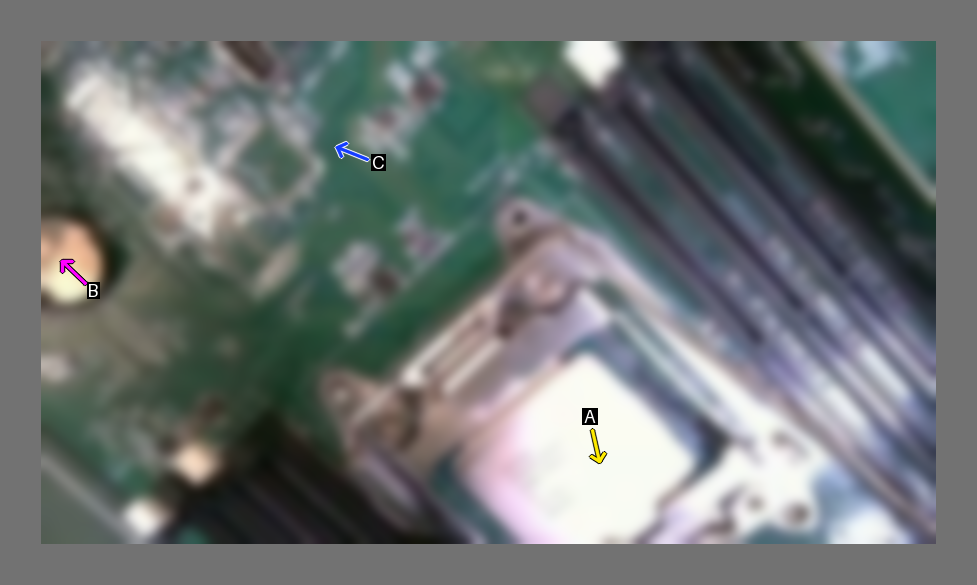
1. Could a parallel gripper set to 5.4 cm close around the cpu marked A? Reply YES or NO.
YES
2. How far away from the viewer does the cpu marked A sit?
15.3 cm
